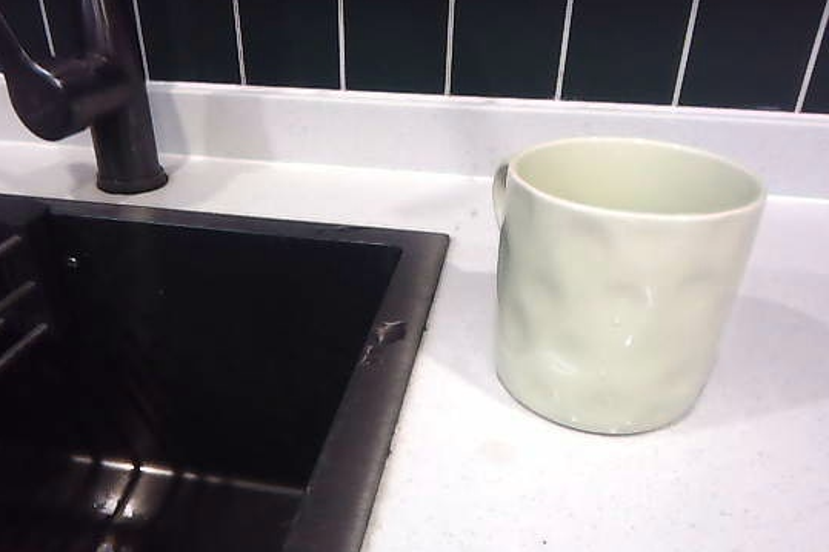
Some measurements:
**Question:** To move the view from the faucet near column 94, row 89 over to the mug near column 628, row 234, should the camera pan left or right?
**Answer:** right

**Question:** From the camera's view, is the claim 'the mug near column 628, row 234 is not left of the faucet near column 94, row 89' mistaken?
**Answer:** no

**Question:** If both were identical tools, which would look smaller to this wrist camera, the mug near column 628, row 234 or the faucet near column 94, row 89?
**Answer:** the faucet

